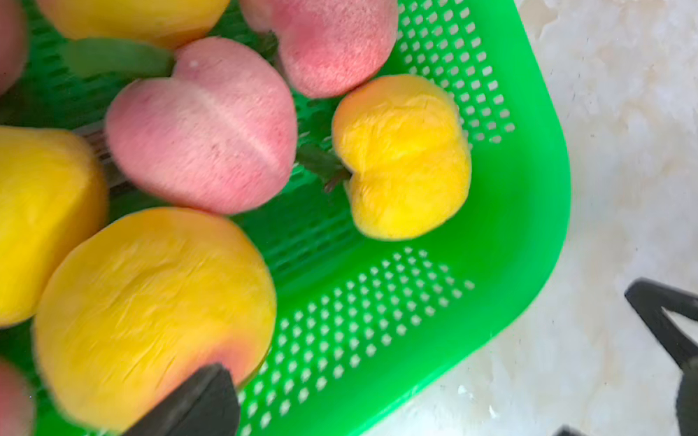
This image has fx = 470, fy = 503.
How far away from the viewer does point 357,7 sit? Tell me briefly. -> Roughly 0.199 m from the viewpoint.
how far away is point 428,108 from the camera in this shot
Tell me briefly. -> Estimated at 0.215 m.
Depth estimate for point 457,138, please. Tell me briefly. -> Roughly 0.221 m from the viewpoint.
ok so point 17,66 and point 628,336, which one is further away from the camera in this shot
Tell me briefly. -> I'd go with point 628,336.
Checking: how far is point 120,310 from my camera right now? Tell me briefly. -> Around 0.168 m.
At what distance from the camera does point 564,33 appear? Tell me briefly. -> It's about 0.306 m away.
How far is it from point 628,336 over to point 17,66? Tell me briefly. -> About 0.379 m.
